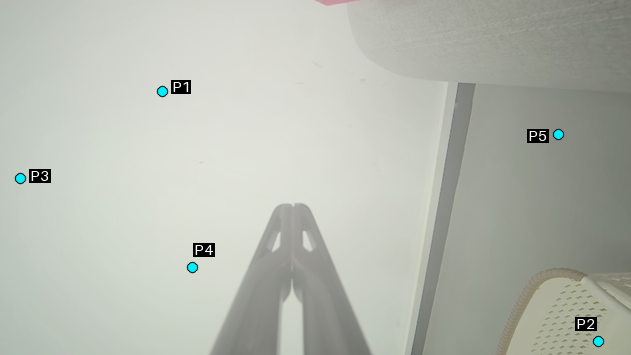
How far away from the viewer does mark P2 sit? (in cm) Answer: About 41.6 cm.
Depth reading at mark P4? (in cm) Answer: About 61.1 cm.
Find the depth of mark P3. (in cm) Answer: About 50.6 cm.
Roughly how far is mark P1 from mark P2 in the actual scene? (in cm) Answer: About 79.1 cm.
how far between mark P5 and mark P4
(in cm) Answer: About 71.0 cm.
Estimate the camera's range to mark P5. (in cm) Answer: About 49.0 cm.
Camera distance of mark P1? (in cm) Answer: About 52.9 cm.
